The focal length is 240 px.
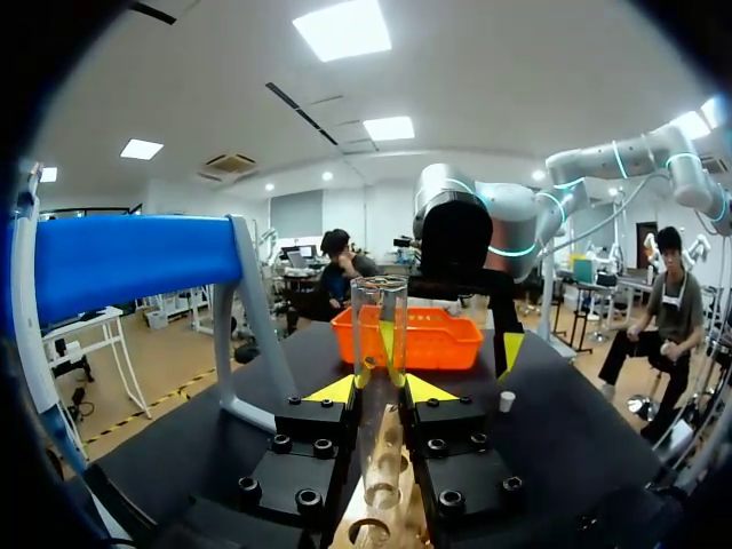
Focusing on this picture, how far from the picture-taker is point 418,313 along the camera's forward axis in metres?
0.564

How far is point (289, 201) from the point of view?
563.8cm

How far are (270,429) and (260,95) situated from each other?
106.86 inches

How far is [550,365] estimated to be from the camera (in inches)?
15.71

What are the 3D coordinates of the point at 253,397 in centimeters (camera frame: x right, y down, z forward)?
(-20.4, 18.2, 33.0)

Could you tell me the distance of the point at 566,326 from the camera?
2678 mm

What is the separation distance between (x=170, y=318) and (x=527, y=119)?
604.6 cm

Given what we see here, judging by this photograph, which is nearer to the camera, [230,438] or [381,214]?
[230,438]

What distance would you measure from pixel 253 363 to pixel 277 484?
476mm

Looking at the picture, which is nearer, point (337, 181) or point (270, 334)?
point (270, 334)

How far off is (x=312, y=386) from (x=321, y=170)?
14.622 ft

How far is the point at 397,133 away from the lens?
9.135 ft

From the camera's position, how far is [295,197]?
18.291 feet

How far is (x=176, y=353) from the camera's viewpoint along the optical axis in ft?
6.262

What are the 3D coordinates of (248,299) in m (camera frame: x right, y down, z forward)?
(-0.132, 0.013, 0.224)

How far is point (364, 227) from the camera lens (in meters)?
5.296

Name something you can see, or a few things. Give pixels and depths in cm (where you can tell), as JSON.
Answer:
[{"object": "orange tray", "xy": [405, 341]}, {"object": "stopper", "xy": [506, 399], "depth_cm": 28.6}, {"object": "rack", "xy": [403, 514]}, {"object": "test tube", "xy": [382, 327]}]

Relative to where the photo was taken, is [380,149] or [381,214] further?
[381,214]
